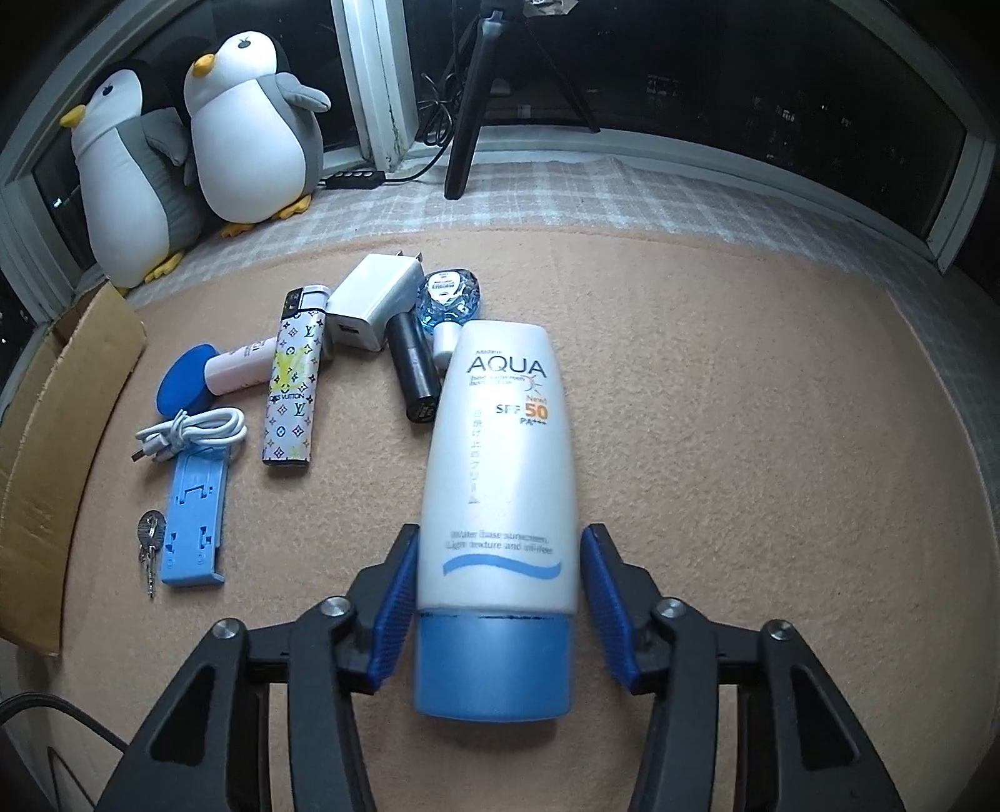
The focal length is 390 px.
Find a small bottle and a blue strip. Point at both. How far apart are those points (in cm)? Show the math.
Small bottle: pixel (449, 294), depth ~ 17.0 cm
Blue strip: pixel (477, 559), depth ~ 9.4 cm
Gap across the image ~ 9.8 cm
Depth gap = 17.0 - 9.4 = 7.6 cm
Straight-line distance = sqrt(gap across the image**2 + depth gap**2) = sqrt(9.8**2 + 7.6**2) = 12.4 cm
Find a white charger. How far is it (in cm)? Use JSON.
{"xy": [380, 288], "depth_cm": 16.6}
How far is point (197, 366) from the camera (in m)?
0.164
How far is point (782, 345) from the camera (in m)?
0.172
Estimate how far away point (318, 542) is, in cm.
13.0
